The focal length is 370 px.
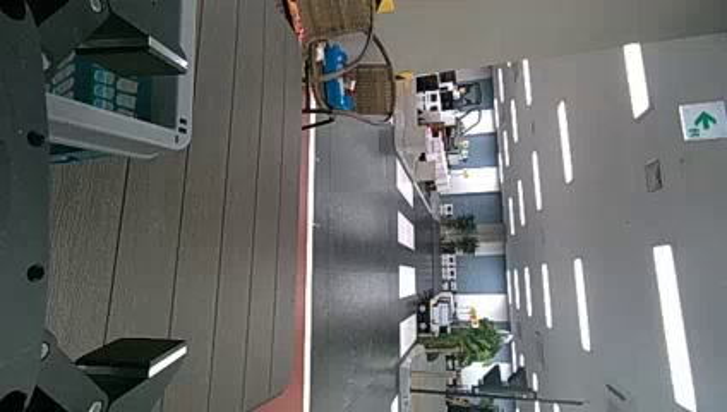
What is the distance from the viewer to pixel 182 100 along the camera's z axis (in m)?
0.263

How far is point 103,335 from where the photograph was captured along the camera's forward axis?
1.200 feet

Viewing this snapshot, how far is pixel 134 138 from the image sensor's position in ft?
0.706
